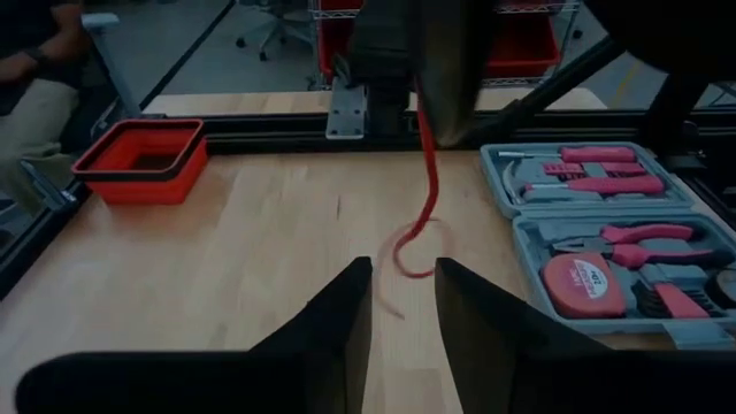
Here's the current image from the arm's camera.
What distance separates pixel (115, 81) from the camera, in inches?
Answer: about 53.8 in
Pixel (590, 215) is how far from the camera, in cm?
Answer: about 37.1 cm
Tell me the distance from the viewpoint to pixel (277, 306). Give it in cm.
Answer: about 33.0 cm
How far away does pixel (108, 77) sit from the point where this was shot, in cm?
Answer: about 138.3 cm
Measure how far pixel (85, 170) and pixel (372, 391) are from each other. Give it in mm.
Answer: about 371 mm
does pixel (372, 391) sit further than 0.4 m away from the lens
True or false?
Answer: false
